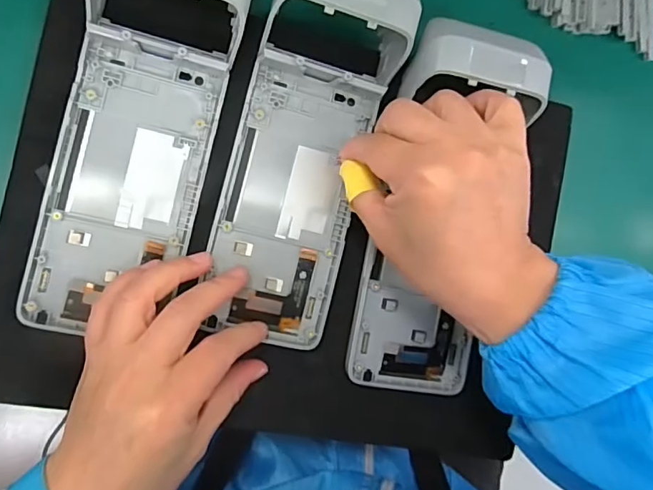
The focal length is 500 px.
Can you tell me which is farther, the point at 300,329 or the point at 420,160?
the point at 300,329

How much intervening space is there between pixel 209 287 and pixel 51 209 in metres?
0.10

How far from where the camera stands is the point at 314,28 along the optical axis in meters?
0.34

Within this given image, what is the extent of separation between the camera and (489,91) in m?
0.28

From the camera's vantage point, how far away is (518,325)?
9.72 inches

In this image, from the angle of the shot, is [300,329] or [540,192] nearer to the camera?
[300,329]

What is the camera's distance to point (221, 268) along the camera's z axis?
290 mm

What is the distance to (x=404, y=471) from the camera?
1.392 feet

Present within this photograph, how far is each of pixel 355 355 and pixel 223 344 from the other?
91 millimetres

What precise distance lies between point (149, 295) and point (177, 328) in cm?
2.2

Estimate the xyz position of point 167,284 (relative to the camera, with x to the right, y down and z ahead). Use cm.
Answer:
(-8.4, 2.0, 25.8)

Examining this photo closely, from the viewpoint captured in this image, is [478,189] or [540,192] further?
[540,192]

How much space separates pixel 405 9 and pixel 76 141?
195 mm

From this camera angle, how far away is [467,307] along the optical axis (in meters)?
0.25

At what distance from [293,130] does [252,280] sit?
93 millimetres

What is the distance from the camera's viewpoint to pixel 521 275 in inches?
9.74

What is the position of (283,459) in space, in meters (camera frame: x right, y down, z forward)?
(-0.033, 0.154, 0.375)

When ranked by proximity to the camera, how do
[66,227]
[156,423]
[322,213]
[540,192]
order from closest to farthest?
[156,423] → [66,227] → [322,213] → [540,192]

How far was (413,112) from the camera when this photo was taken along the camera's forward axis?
0.814 feet

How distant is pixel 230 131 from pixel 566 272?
0.19 metres

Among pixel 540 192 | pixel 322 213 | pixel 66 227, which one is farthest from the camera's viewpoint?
pixel 540 192

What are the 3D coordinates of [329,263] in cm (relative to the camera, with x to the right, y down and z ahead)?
(0.1, 1.0, 30.9)

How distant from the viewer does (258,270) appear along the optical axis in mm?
297
